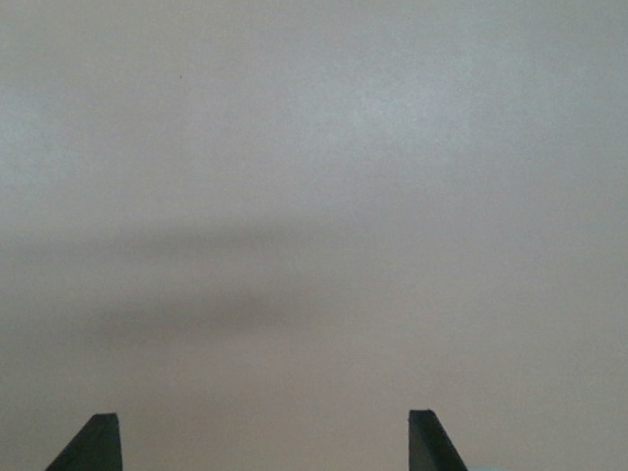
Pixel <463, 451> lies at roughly 646 millimeters from the camera.
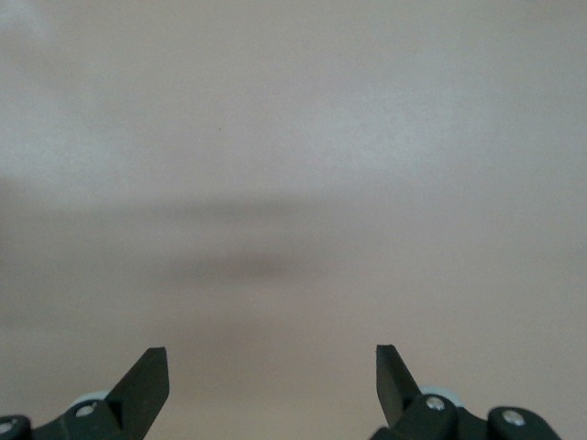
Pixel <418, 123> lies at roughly 518 millimeters from the camera.
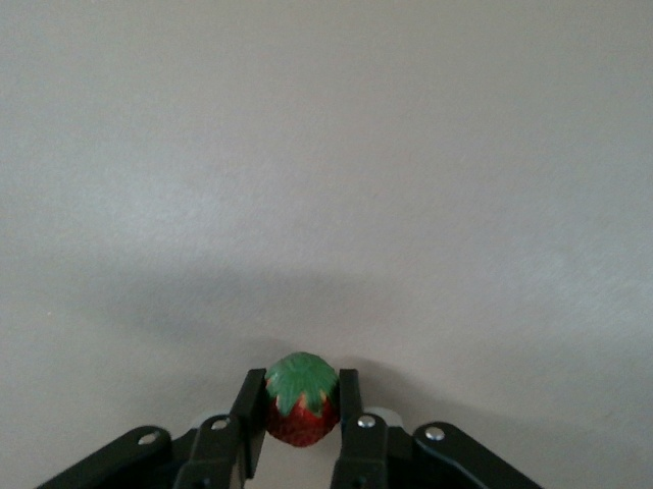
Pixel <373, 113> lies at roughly 188 millimeters from the camera.
